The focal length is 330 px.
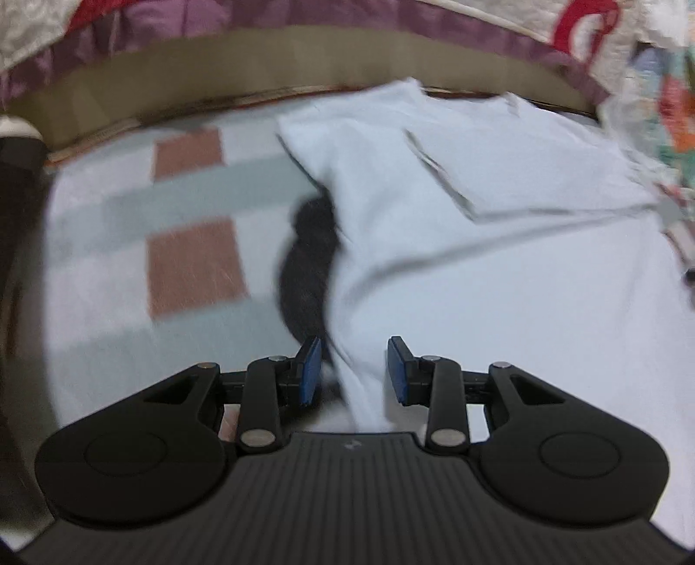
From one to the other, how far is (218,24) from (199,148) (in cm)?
11.9

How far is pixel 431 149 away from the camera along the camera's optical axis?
0.29 meters

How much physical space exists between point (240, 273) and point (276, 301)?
0.03 metres

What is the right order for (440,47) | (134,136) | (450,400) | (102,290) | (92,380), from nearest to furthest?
(450,400), (92,380), (102,290), (134,136), (440,47)

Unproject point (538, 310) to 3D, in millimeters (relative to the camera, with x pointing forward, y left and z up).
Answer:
(205, -136, -32)

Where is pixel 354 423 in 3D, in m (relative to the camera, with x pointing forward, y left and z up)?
(0.149, -0.001, -0.078)

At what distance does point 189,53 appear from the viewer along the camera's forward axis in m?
0.24

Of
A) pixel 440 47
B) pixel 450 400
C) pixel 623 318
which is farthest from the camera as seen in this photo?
pixel 440 47

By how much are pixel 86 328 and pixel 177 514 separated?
0.621 feet

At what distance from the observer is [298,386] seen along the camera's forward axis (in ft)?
0.30

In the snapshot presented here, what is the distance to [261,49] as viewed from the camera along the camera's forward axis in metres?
0.27

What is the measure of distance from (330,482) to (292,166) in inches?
9.76

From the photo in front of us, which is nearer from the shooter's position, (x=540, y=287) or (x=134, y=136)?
(x=540, y=287)

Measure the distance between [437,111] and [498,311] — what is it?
0.24m

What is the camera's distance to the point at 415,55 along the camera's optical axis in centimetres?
32.4

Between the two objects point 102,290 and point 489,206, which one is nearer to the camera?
point 102,290

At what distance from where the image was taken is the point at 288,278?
7.88 inches

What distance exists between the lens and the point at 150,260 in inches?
7.55

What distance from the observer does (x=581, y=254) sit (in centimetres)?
24.7

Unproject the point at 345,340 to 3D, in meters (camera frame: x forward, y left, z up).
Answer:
(0.171, 0.003, -0.040)

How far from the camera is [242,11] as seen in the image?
0.22 meters

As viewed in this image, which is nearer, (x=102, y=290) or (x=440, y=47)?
(x=102, y=290)

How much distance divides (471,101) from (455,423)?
1.403 feet
